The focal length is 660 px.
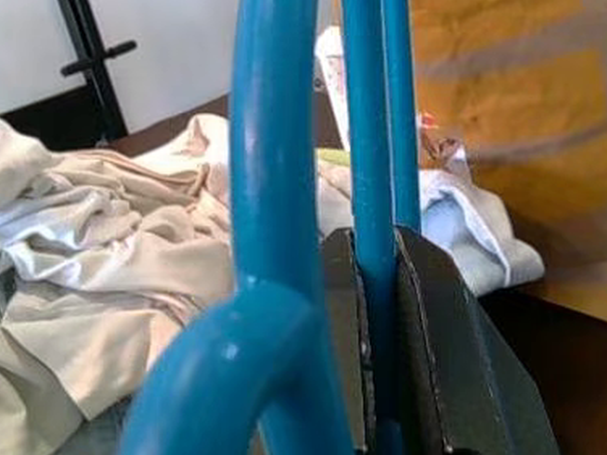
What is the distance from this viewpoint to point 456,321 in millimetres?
78

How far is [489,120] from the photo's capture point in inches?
11.81

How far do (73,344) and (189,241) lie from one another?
7.8 centimetres

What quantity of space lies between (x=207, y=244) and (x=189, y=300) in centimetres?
3.5

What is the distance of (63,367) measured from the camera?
0.309 m

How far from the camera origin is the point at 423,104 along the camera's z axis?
1.005ft

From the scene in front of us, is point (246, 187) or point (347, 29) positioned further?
point (347, 29)

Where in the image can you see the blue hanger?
(284, 131)

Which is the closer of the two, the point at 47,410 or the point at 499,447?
the point at 499,447

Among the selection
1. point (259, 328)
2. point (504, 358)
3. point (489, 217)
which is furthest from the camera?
point (489, 217)

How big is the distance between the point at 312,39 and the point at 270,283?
0.88 inches

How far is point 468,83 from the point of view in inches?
11.52

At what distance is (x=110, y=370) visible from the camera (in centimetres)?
30.8

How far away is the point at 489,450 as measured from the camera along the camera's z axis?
0.210 feet

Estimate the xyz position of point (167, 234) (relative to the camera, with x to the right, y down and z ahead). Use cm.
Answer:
(-7.8, 0.4, 37.5)

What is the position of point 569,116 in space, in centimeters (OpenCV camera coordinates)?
(12.2, -5.1, 29.2)

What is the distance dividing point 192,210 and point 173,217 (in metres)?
0.014

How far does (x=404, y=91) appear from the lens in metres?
0.117
